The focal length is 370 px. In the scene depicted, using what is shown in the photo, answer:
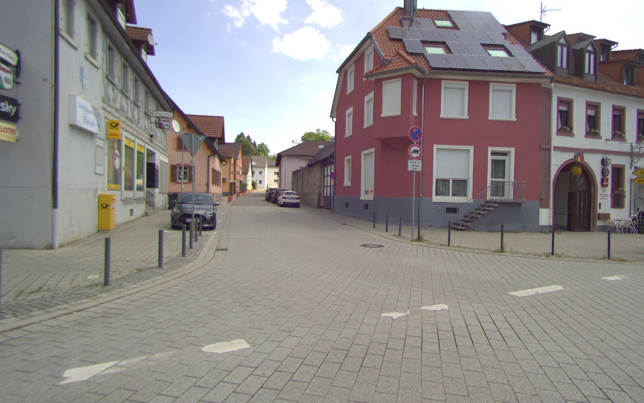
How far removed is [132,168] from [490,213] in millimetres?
17336

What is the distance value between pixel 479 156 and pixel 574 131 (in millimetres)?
6174

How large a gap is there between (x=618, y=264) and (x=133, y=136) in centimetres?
1910

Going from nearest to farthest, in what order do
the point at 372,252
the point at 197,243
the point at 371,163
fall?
the point at 372,252 < the point at 197,243 < the point at 371,163

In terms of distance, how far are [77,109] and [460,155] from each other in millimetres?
16433

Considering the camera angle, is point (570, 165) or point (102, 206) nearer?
point (102, 206)

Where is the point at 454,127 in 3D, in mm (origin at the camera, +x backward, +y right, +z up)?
(-18626, 6828, 3673)

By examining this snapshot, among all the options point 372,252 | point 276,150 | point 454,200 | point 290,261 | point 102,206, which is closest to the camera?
point 290,261

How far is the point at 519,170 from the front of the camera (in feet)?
61.8

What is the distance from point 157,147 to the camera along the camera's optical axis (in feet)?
78.1

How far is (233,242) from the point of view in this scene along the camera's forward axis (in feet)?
38.5

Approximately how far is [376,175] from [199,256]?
42.8 feet

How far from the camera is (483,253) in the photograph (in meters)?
10.3

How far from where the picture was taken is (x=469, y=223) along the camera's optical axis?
17.7 m

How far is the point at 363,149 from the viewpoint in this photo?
872 inches

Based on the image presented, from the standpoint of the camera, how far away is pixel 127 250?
920 centimetres

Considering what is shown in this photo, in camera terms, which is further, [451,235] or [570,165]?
[570,165]

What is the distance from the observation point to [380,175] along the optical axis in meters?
19.7

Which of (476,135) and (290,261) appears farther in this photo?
(476,135)

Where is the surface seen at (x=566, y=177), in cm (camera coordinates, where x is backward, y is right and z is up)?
(-2239, 1530, 146)

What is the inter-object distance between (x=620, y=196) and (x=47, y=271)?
27.1 m

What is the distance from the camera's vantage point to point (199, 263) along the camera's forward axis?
7997 mm

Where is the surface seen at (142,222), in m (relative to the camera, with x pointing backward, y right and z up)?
(-15.84, -7.60, -0.85)
